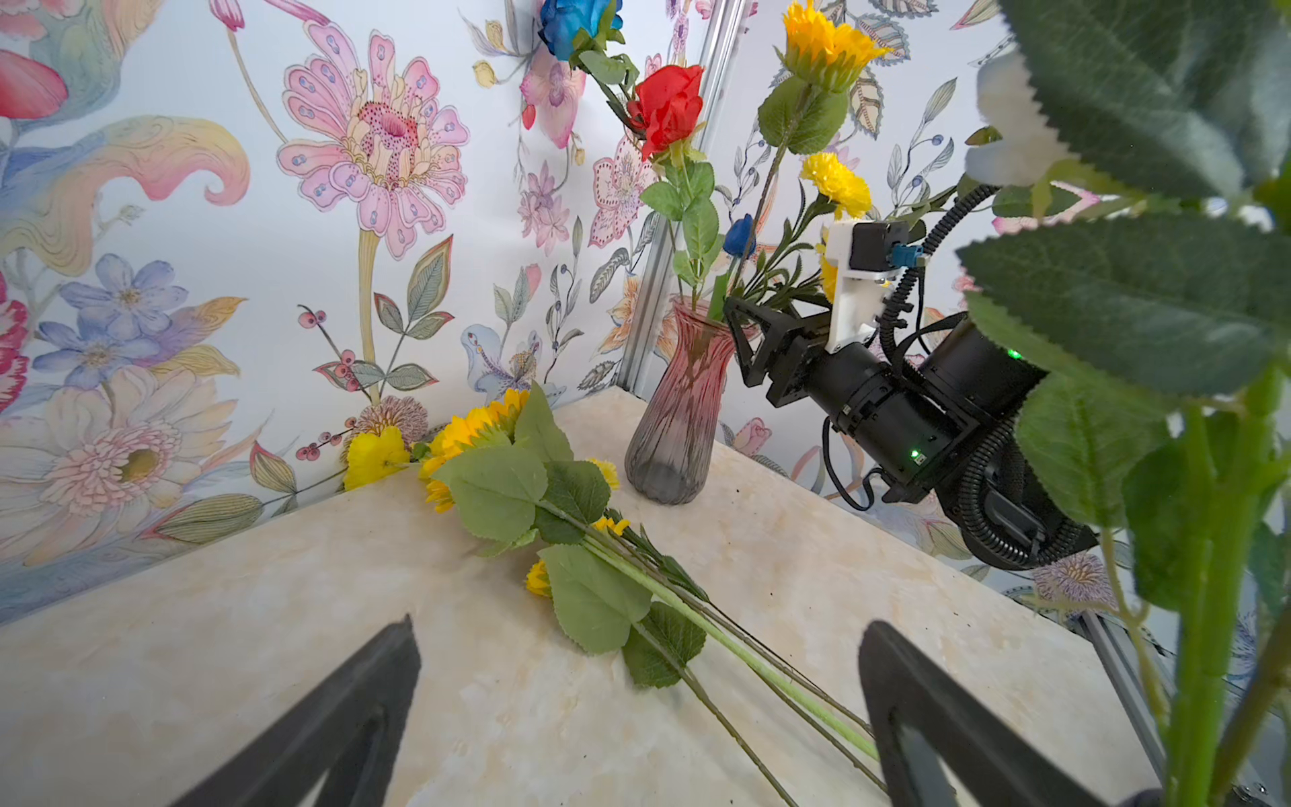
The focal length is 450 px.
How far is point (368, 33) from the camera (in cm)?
32.0
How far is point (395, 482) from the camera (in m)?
0.447
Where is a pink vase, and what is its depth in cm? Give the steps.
Pixel: (670, 449)
Edge pixels: (655, 501), (709, 321)
Apparent span = sqrt((709 - 655)**2 + (501 - 321)**2) = 188 px
True span ~ 20.8 cm
Depth = focal length * true span / apparent span = 450 * 20.8 / 188 = 49.8 cm
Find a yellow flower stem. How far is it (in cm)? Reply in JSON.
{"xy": [370, 239], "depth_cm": 37.5}
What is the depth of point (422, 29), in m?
0.348
